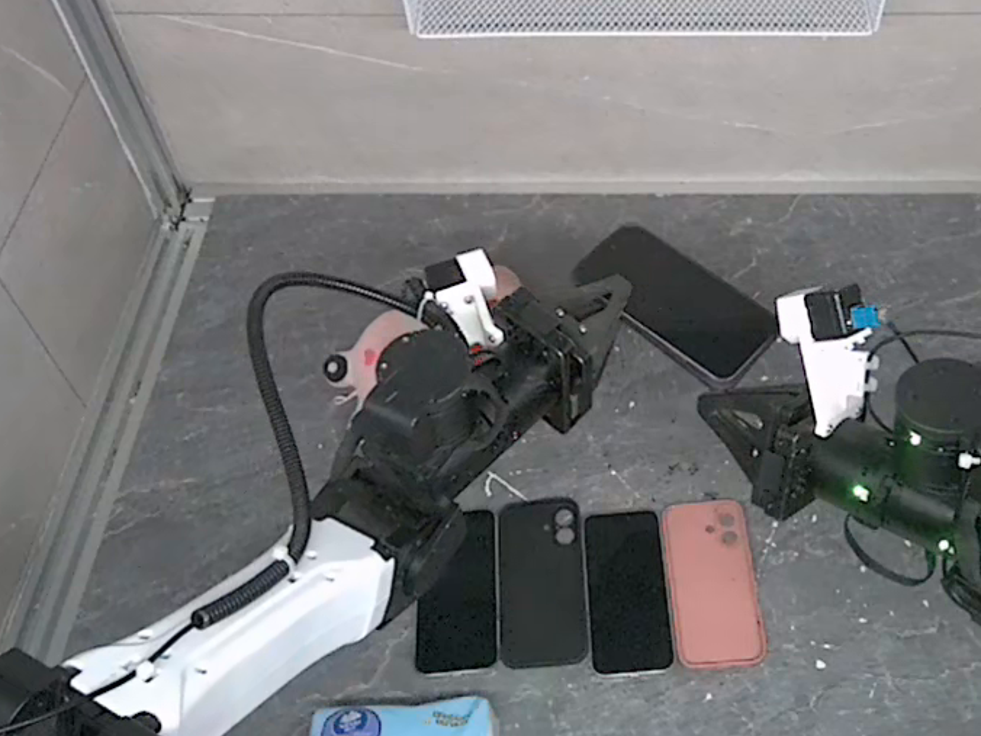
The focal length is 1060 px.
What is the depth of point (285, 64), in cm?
113.2
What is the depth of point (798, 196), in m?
1.24
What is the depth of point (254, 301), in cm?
68.9
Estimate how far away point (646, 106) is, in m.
1.19
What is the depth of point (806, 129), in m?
1.21
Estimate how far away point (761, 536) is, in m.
0.95
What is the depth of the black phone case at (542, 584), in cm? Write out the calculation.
Edges: (542, 500), (542, 668)
Real size ≈ 15.0 cm
Size in the image = 668 - 500 = 168 px
Depth = focal length × real size / size in the image = 1060 × 15.0 / 168 = 94.6 cm
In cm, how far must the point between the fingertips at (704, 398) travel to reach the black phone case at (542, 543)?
28.3
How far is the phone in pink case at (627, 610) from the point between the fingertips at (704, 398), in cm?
26.2
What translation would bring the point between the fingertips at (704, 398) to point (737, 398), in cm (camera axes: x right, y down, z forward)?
2.0, -0.4, -3.5
